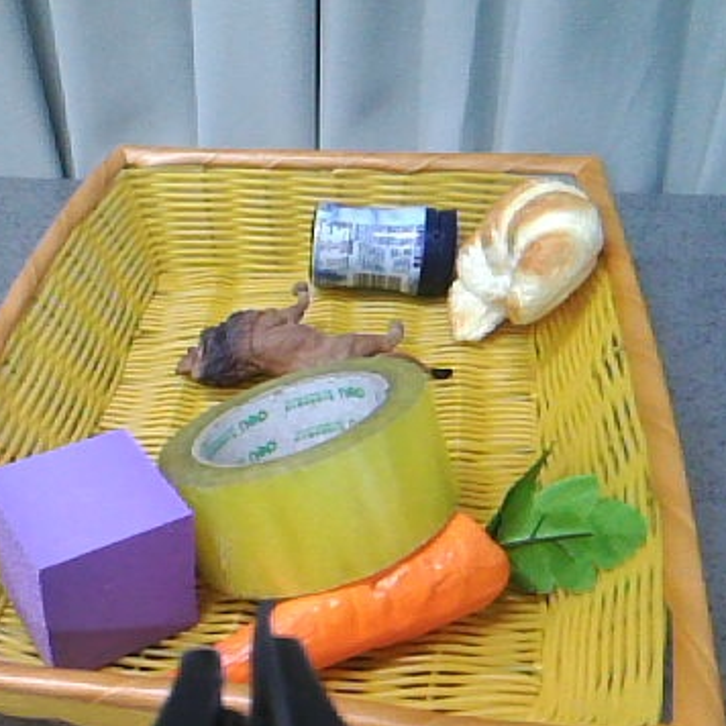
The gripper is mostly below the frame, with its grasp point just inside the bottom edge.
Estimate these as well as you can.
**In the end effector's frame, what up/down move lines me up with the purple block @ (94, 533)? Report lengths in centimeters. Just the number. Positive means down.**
7.3

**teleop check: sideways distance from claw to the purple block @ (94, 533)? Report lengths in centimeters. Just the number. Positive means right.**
-4.8

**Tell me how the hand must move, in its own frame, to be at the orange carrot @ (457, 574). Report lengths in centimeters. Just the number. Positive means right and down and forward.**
7.8, 9.8, 22.3

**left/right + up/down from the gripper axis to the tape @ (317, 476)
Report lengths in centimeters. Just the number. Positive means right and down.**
2.6, 5.8

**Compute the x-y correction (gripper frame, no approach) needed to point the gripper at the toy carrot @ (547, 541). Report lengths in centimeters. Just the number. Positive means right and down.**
11.7, 9.6

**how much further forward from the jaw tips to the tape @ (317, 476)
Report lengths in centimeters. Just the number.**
21.9

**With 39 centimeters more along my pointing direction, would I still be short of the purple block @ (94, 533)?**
no

